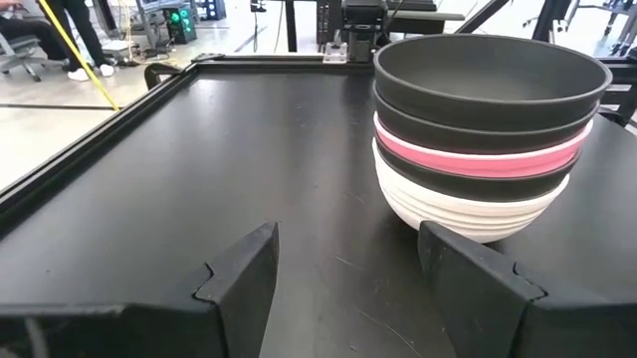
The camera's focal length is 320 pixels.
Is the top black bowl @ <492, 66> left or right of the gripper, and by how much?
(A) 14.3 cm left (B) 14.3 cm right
B
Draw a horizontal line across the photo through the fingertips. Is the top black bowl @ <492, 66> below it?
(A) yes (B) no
B
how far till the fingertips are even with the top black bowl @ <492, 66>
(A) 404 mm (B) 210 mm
B
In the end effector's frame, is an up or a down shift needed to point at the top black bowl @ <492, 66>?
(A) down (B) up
B
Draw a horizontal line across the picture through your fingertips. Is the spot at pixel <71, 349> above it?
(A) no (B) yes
A
